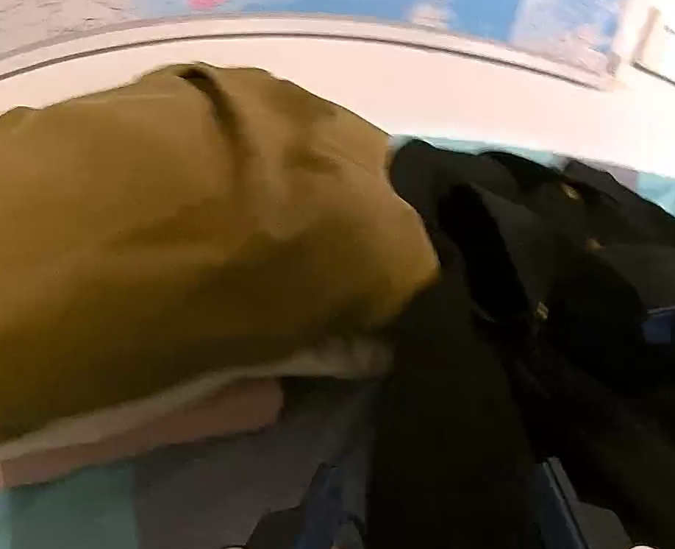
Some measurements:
The surface at (269, 127) has a depth from the camera of 21.1cm.
The straight-line distance between the surface at (254, 469) and the surface at (269, 127) is 16.4cm.
As for the surface at (261, 477) and the surface at (190, 183), the farther away is the surface at (261, 477).
